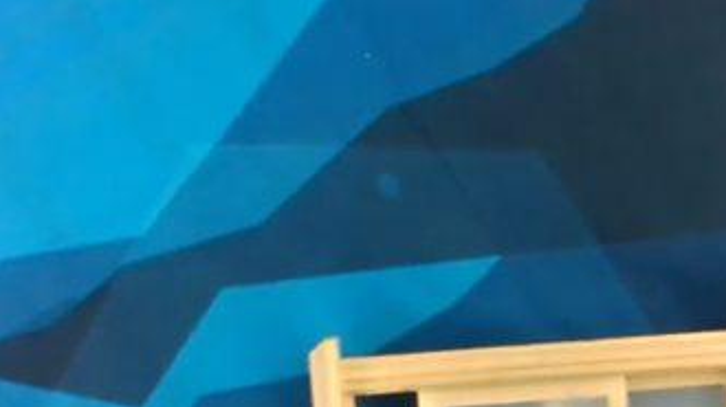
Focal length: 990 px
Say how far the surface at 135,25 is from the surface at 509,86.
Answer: 10.8cm
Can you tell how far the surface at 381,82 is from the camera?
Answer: 29.0cm
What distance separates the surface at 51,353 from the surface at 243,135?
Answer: 8.3cm
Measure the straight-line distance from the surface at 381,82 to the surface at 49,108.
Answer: 9.5cm
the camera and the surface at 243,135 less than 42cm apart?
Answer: Yes
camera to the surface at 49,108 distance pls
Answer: 29.2cm
